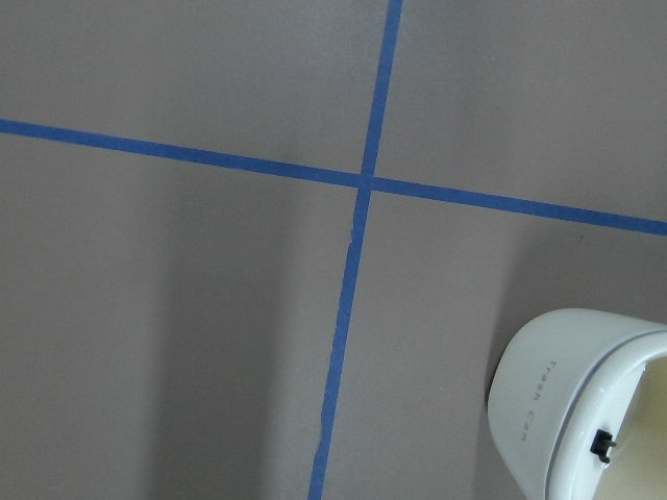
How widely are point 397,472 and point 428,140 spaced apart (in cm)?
25.0

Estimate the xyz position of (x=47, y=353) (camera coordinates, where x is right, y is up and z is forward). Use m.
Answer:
(-0.218, -0.080, 0.364)

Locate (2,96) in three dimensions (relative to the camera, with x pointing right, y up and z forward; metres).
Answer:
(-0.251, 0.115, 0.362)

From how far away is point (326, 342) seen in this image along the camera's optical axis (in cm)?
36.1

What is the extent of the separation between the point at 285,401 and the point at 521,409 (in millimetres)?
169

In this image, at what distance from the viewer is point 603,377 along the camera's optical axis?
0.23 metres

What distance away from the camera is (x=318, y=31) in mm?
357

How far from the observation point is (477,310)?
359 millimetres

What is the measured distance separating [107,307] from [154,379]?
0.07 m

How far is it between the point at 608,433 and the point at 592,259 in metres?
0.17

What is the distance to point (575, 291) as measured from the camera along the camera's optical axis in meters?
0.36

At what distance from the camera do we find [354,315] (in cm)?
36.1

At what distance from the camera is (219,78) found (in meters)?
0.36

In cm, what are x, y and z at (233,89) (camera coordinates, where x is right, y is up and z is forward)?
(-7.5, 11.9, 35.9)

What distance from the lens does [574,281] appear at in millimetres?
358

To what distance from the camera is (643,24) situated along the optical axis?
0.35 meters

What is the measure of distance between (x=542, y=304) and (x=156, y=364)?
0.29m
